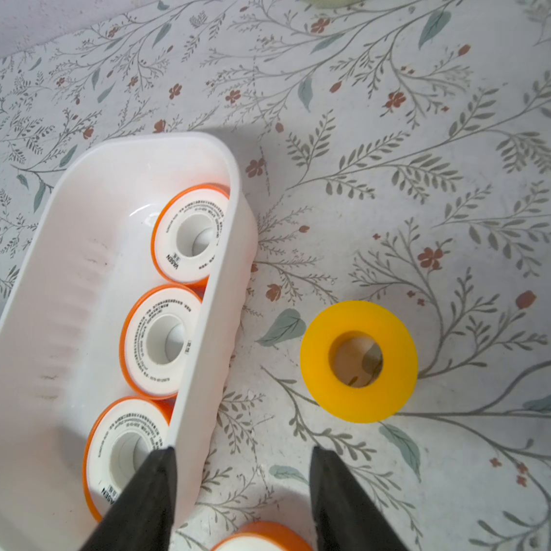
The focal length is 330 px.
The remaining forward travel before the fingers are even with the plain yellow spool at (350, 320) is 8.8 cm.
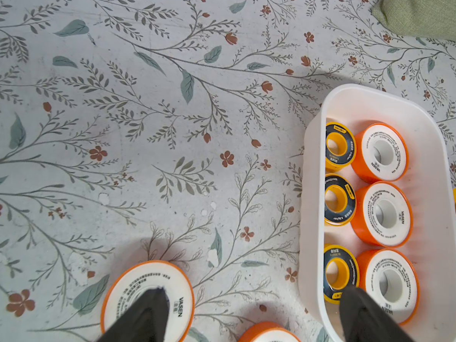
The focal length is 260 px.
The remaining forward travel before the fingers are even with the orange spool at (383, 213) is 18.7 cm.
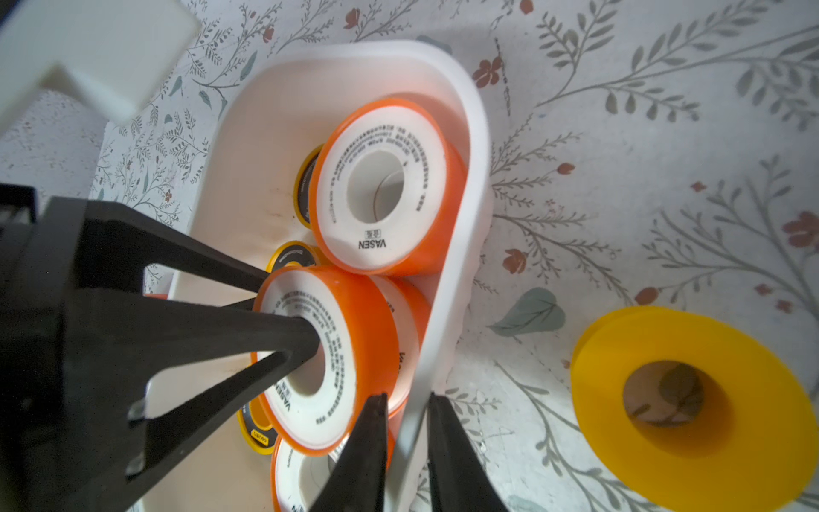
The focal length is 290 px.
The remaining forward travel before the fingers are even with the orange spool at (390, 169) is 7.1 cm.
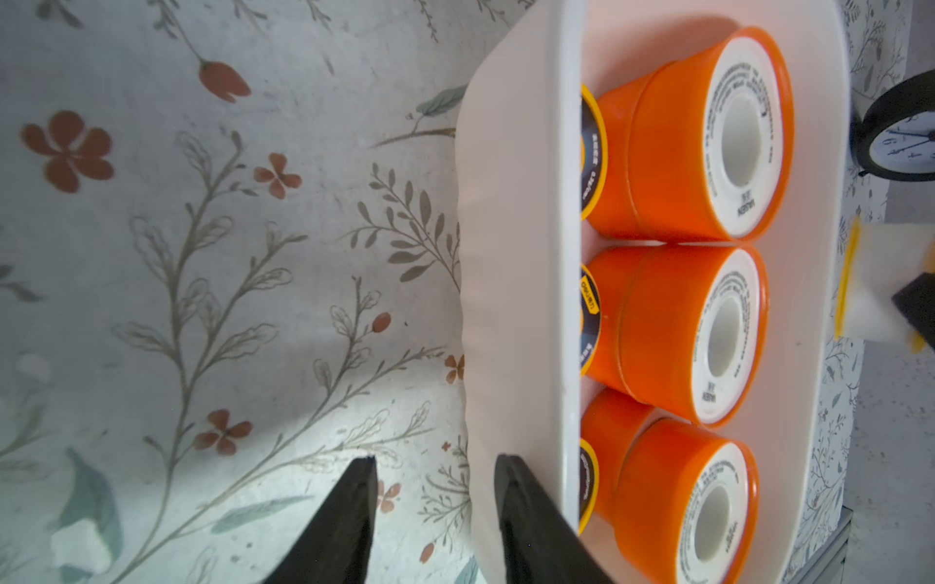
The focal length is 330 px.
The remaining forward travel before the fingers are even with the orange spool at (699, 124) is 4.9 cm.
